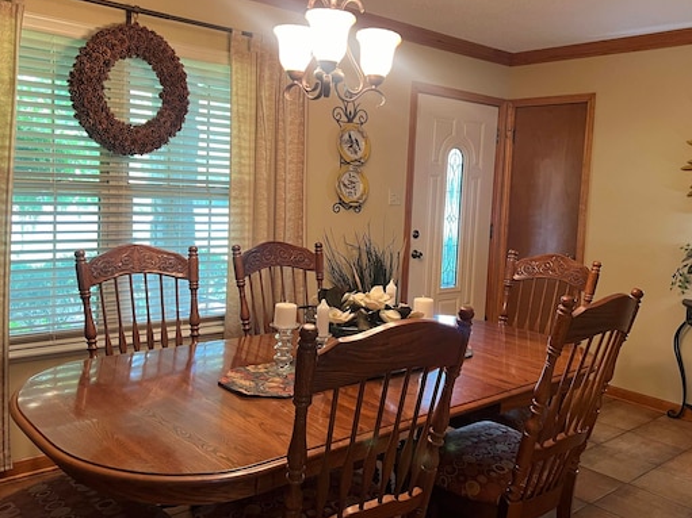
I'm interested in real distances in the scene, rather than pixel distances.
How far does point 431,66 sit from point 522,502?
3268 millimetres

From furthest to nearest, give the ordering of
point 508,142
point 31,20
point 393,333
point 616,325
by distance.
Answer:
point 508,142
point 31,20
point 616,325
point 393,333

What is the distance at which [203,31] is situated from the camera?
3.31 metres

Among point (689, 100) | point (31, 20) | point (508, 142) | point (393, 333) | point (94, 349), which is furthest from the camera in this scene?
point (508, 142)

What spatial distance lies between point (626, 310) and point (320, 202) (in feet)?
7.70

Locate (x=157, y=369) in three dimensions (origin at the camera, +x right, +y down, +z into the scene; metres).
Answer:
(-0.59, 0.35, 2.01)

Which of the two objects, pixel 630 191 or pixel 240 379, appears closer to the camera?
pixel 240 379

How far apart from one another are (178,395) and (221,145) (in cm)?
196

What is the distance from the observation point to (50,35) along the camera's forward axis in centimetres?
286

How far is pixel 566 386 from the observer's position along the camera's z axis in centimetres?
215

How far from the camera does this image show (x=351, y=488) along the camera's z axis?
1764 mm

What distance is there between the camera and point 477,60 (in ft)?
15.2

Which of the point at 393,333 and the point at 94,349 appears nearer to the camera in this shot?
the point at 393,333

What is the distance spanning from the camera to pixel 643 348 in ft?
13.7

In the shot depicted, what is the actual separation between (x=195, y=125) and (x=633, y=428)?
309 cm

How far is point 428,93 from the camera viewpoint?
4.38 metres

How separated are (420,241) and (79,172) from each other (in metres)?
2.36

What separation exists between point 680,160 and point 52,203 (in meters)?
3.67

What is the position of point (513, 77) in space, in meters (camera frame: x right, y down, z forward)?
(1.32, -1.43, 4.87)

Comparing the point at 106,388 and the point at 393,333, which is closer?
the point at 393,333

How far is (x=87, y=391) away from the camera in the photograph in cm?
177

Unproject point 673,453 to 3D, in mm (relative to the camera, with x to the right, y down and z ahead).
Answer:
(1789, 1064, 3378)

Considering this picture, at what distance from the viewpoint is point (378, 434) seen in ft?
4.54
